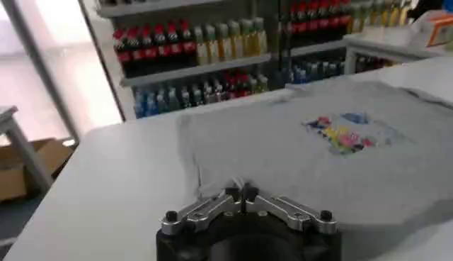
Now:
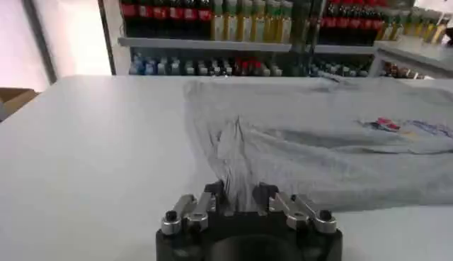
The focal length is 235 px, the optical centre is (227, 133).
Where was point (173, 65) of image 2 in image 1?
[170, 93]
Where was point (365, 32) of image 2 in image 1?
[336, 27]
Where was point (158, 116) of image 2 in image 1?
[160, 150]
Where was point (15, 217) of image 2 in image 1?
[90, 228]
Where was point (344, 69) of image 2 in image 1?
[324, 64]
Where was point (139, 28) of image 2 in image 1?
[135, 69]
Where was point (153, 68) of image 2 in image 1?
[153, 100]
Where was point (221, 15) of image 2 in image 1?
[202, 43]
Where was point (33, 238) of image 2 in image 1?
[102, 236]
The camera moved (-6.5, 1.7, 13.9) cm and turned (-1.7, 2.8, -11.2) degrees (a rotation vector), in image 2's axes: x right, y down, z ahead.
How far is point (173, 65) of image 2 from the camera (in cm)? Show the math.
In image 1: (170, 93)
Lens distortion: small
Corrected for the turn = (170, 93) rotated by (1.7, -2.8, 11.2) degrees = (167, 74)
Parallax in y = 74 - 65 = 9 px, too small to triangulate
Depth by eye ≈ 123.0 cm
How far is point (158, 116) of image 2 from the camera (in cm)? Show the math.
In image 1: (160, 150)
Lens distortion: small
Corrected for the turn = (160, 150) rotated by (1.7, -2.8, 11.2) degrees = (146, 129)
Parallax in y = 129 - 116 = 13 px
Pixels from centre = 129 - 133 = -4 px
Depth = (focal length × move down - pixels from centre × move ahead) / parallax = (235 × 1.7 - (-4) × 13.9) / 13 = (399.5 - (-55.6)) / 13 = 455.1 / 13 = 35.0 cm
